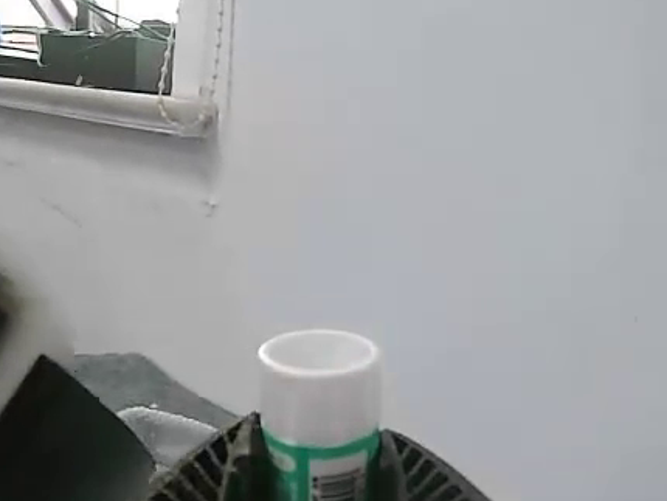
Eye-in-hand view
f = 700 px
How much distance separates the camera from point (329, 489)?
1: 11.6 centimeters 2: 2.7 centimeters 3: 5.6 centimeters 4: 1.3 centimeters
1
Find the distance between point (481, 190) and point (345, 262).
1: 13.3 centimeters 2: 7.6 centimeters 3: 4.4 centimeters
1
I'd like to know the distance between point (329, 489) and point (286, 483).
0.8 centimeters
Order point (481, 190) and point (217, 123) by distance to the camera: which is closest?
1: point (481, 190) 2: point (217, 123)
1
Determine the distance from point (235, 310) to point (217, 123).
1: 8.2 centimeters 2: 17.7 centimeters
2
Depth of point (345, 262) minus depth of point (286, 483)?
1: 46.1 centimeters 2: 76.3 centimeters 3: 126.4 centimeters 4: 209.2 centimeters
1
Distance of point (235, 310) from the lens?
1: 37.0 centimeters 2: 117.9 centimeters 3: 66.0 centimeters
3
